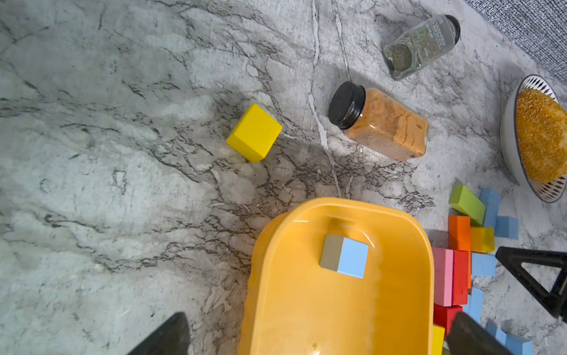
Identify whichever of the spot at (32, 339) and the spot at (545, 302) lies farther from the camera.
the spot at (545, 302)
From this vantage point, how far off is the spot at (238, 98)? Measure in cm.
23.2 cm
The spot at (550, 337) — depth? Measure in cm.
42.2 cm
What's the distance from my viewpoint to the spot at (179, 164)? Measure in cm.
21.0 cm
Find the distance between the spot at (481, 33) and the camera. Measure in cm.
40.1 cm
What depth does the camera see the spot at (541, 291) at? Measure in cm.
24.2 cm
